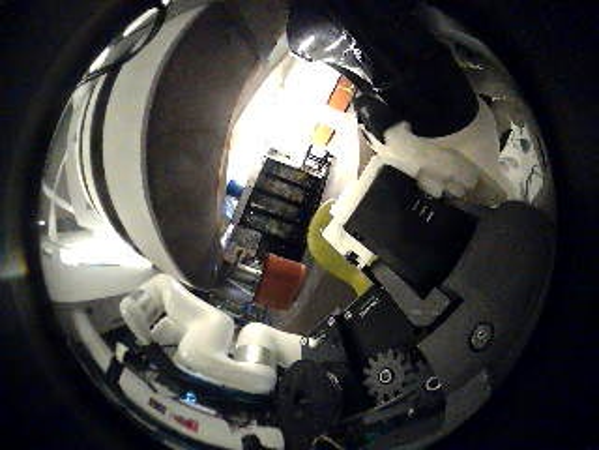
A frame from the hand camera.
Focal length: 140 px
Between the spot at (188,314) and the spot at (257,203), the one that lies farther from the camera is the spot at (257,203).
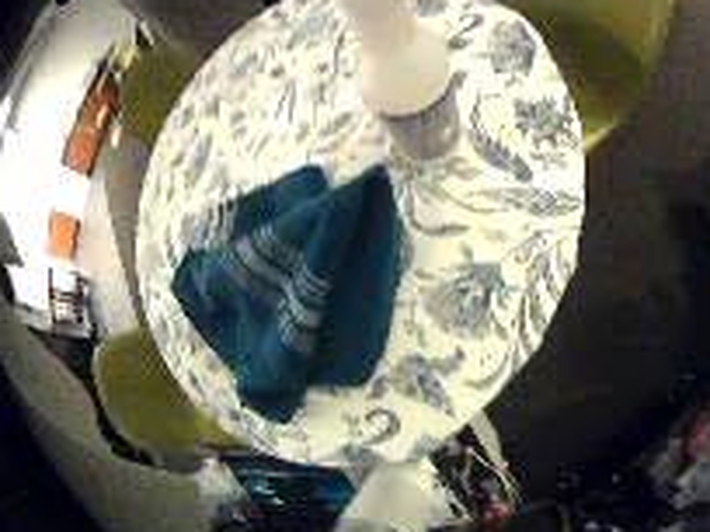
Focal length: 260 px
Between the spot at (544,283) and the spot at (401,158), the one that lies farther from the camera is the spot at (401,158).
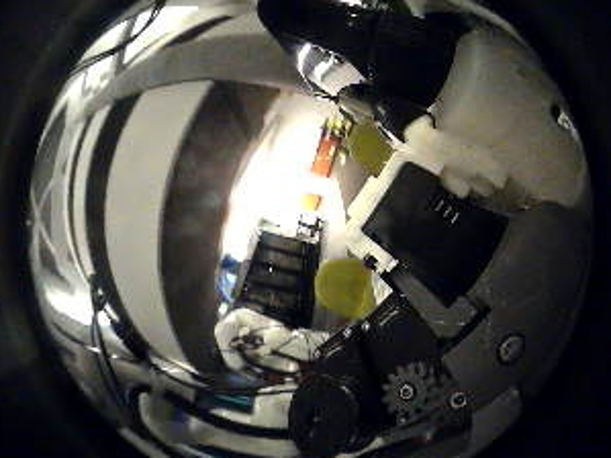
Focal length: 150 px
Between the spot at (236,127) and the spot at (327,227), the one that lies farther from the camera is the spot at (327,227).
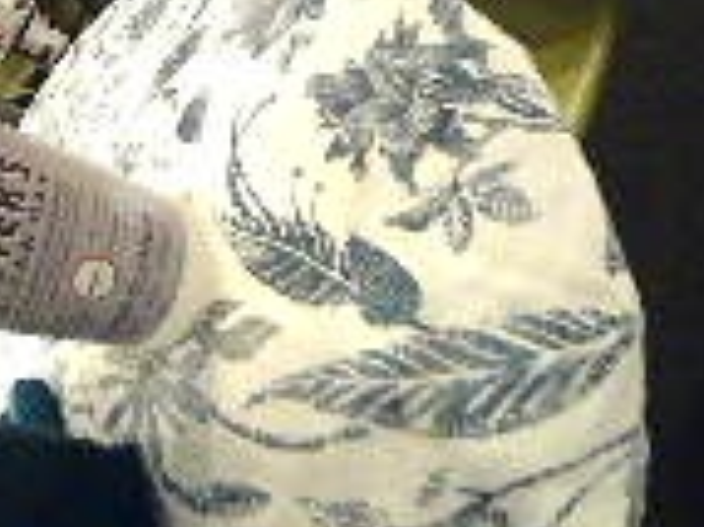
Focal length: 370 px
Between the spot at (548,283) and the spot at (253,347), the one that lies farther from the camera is the spot at (253,347).
